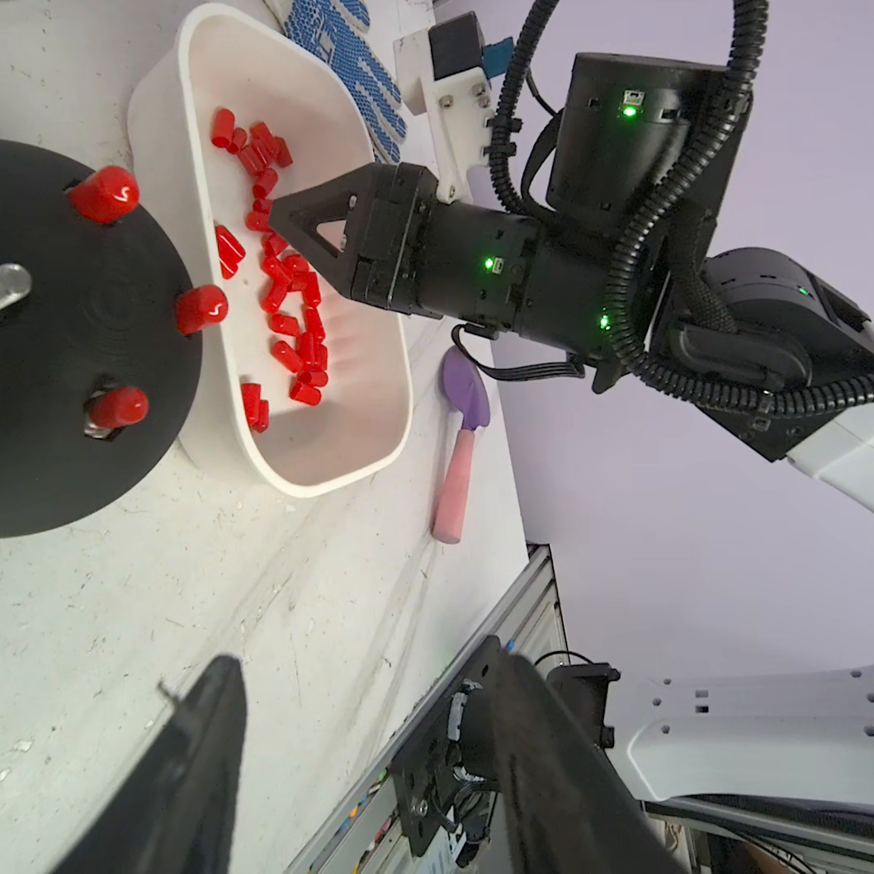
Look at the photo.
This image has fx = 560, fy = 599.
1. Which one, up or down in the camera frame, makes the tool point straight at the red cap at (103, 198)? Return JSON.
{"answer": "up"}
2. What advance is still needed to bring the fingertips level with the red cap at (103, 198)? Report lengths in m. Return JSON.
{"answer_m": 0.094}
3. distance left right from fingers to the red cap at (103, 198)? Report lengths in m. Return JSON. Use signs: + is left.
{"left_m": 0.076}
